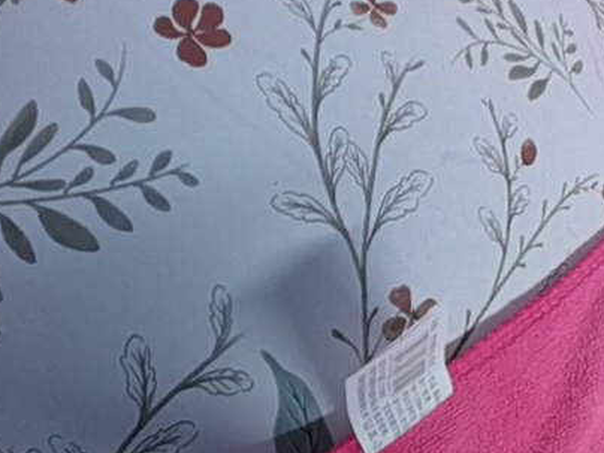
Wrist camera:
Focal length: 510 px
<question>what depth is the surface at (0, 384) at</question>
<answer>84 millimeters</answer>
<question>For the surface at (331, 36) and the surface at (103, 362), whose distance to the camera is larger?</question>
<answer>the surface at (331, 36)</answer>
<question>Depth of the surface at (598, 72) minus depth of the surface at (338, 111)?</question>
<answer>33 millimeters</answer>
